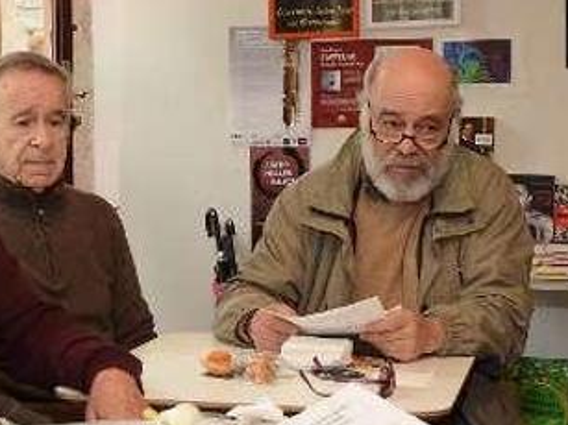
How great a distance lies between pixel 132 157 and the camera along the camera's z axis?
16.8 feet

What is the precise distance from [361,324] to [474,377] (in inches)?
14.9

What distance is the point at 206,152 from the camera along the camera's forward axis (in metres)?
5.04

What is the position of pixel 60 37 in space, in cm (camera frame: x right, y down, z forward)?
(-83, -65, 508)

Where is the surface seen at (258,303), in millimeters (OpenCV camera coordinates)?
(-61, 215, 3229)

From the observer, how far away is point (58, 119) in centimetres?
332

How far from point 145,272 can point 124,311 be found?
64.7 inches

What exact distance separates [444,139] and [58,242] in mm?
970

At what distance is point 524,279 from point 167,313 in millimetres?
2120

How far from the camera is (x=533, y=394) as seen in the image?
15.7 ft

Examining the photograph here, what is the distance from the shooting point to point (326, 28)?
4.90 meters

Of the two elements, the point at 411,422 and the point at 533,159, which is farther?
the point at 533,159

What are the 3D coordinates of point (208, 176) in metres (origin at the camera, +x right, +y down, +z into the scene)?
(-0.28, -0.13, 5.04)

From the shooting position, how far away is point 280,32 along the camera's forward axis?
4.95m

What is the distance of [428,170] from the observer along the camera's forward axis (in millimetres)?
3349

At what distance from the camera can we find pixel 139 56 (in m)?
5.11

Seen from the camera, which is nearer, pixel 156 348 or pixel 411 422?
pixel 411 422

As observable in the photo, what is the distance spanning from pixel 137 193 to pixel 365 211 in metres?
1.84

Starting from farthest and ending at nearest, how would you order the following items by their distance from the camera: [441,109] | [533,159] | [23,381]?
[533,159]
[441,109]
[23,381]

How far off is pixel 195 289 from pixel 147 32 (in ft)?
3.18

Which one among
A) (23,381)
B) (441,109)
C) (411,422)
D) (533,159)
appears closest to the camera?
(411,422)

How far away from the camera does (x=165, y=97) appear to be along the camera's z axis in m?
5.08
